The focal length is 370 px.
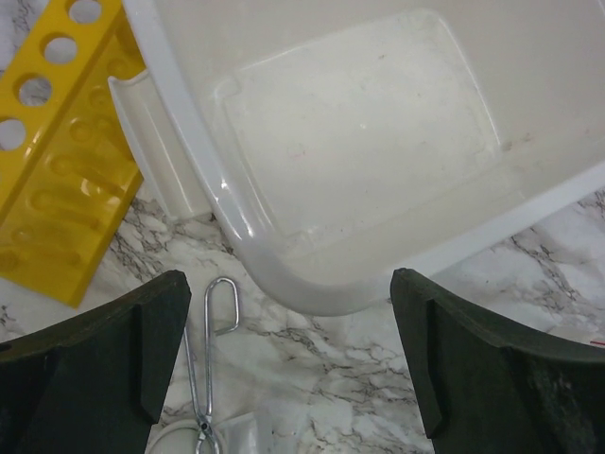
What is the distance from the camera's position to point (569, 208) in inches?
16.01

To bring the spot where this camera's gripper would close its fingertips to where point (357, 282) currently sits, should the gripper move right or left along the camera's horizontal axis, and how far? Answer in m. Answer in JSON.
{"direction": "right", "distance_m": 0.030}

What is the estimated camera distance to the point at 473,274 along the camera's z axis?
1.230ft

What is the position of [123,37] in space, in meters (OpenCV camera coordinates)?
(-0.150, -0.158, 0.302)

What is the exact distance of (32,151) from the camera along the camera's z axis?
0.228 meters

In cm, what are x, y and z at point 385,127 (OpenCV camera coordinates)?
(8.0, -10.1, 36.9)

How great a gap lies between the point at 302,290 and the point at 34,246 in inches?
9.80

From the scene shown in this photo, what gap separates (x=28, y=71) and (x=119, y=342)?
22.7 centimetres

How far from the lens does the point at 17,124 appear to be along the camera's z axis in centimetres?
30.9

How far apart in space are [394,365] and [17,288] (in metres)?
0.334

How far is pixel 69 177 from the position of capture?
30.0 cm

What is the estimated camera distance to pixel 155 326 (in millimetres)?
115

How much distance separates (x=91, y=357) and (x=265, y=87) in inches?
12.48

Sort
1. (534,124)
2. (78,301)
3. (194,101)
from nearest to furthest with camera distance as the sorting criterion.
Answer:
(194,101) < (78,301) < (534,124)

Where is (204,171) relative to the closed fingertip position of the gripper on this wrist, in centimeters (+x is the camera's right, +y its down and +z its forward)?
(-3.7, -4.4, 1.1)

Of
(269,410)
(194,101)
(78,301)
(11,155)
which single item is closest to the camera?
(194,101)

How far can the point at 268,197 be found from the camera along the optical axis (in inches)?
13.51

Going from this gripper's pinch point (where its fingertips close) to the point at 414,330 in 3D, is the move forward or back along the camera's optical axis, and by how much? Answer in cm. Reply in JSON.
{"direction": "back", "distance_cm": 2.7}

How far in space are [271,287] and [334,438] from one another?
0.800ft

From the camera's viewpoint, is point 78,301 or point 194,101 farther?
point 78,301

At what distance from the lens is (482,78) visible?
39.7 cm

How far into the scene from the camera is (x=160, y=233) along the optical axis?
32.4 cm

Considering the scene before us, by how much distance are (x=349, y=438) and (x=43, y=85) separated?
413mm

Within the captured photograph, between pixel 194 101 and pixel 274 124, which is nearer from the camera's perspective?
pixel 194 101

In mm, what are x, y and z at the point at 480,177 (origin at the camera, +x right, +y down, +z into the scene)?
(182, -53, 382)

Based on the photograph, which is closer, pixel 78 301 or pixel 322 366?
pixel 78 301

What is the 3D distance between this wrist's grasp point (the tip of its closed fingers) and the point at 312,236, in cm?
19.9
